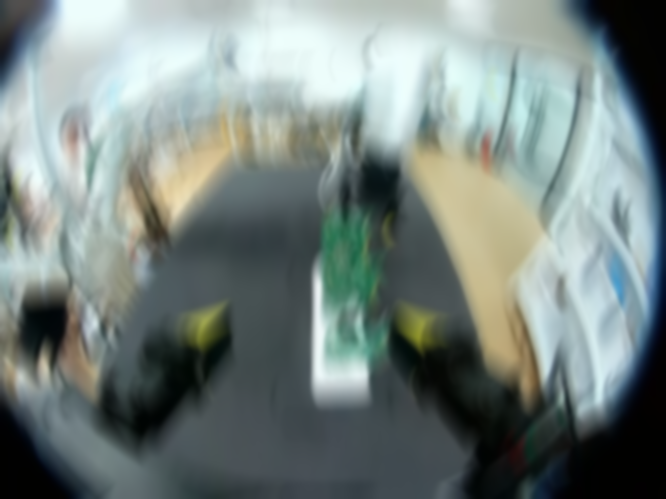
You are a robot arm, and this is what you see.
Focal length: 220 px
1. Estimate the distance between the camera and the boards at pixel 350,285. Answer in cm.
The camera is 25.3 cm from the boards at pixel 350,285.
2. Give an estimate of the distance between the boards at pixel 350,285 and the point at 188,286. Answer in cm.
Straight line: 31.0 cm.
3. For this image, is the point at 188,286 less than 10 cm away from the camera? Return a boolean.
False
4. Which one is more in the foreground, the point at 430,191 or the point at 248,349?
That would be the point at 248,349.
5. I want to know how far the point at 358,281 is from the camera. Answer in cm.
I'd say 24.7 cm.
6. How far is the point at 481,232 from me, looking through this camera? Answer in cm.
161.7 cm.
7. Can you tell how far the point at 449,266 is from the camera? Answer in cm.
The depth is 40.3 cm.
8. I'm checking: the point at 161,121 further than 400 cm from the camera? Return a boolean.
False
